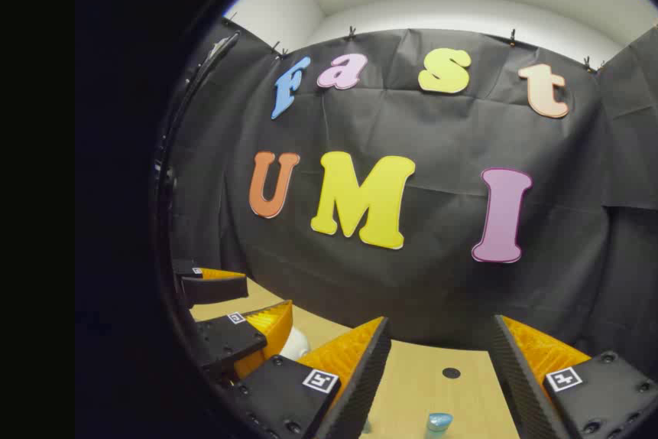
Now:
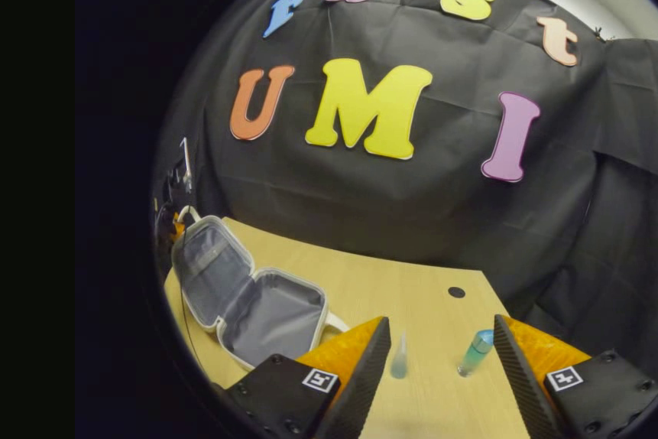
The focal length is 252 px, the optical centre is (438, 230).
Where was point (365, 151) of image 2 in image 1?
[361, 240]
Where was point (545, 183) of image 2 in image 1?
[551, 256]
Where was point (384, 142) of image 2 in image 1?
[377, 233]
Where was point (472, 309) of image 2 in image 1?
[465, 390]
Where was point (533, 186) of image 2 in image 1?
[537, 261]
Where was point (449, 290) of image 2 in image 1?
[444, 371]
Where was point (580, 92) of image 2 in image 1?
[577, 142]
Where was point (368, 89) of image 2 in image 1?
[359, 182]
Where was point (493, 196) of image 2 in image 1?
[491, 278]
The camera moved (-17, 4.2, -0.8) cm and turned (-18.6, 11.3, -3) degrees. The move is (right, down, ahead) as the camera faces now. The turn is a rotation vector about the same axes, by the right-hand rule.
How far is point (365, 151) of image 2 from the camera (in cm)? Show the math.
Match in image 1: (361, 240)
Lens distortion: too large to triangulate
Estimated depth ~ 70.0 cm
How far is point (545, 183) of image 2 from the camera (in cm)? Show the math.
Match in image 1: (551, 256)
Lens distortion: too large to triangulate
Estimated depth ~ 82.9 cm
